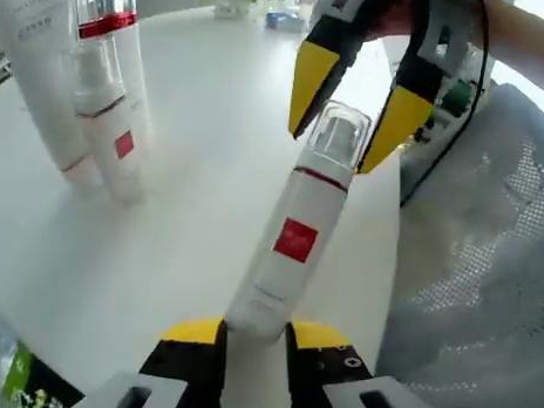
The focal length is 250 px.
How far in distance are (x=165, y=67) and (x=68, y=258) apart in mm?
355

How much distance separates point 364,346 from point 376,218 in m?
0.105

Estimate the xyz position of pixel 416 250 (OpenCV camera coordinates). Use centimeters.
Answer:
(11.8, 3.7, 17.5)

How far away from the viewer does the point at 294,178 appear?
109mm

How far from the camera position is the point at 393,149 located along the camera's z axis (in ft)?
0.330

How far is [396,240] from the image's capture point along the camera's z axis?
0.594 ft

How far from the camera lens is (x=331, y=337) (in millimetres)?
87

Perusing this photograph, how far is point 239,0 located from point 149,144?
0.895 metres

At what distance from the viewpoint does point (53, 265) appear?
0.397 feet

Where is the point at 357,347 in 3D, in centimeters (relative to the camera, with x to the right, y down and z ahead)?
(5.2, 8.5, 12.5)

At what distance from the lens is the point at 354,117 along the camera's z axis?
0.114 m

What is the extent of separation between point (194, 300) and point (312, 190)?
0.091m

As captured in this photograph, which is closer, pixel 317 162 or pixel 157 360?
pixel 157 360

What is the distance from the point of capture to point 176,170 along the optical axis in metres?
0.195

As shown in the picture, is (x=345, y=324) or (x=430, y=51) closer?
(x=430, y=51)

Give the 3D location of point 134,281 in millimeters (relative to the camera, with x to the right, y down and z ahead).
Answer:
(-84, 48, 130)

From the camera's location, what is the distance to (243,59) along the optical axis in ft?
1.318

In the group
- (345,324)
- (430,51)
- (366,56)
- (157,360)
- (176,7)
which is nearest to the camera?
(157,360)

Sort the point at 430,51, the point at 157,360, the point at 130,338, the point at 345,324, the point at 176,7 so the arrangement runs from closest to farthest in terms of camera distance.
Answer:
the point at 157,360 → the point at 430,51 → the point at 130,338 → the point at 345,324 → the point at 176,7

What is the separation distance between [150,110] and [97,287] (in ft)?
0.694

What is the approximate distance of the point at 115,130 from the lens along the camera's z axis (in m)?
0.120

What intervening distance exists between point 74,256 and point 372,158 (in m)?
0.194

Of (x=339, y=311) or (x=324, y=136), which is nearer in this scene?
(x=324, y=136)
